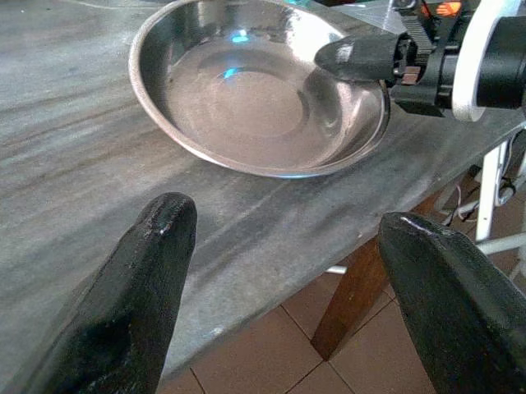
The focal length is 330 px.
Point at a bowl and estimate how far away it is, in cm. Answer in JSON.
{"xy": [225, 75], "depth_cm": 26.0}
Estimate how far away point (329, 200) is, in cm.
19.2
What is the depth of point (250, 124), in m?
0.230
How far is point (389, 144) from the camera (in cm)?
23.1
